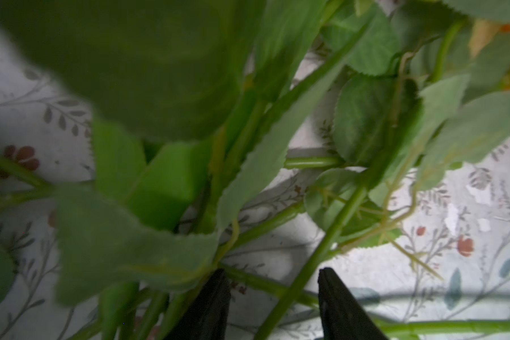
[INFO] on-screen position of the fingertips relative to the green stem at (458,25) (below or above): below
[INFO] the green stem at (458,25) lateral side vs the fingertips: right
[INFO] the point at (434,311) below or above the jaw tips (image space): below
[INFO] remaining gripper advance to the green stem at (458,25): 3.1 centimetres
